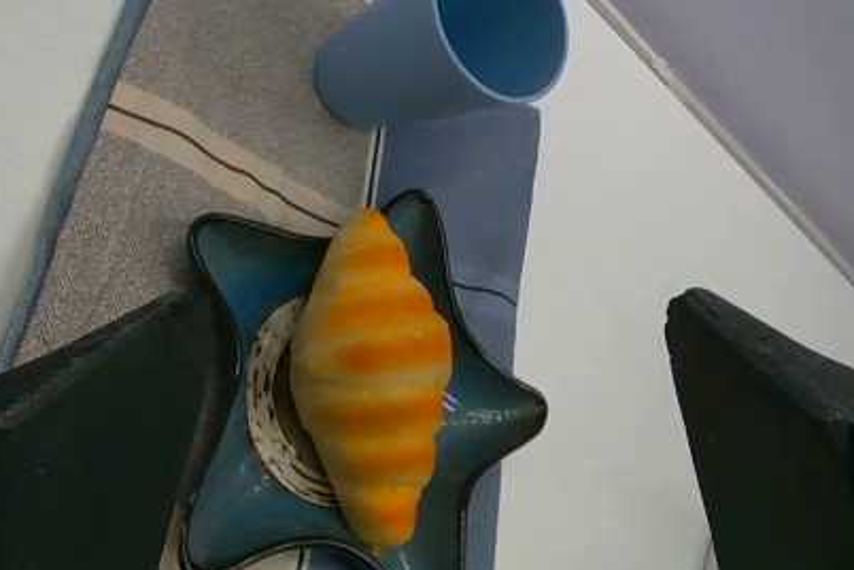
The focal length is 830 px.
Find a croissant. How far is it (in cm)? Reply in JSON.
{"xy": [372, 341], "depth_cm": 35.6}
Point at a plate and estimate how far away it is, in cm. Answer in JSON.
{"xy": [264, 500], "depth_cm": 35.8}
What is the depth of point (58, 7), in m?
0.373
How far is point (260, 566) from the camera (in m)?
0.355
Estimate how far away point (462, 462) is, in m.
0.421
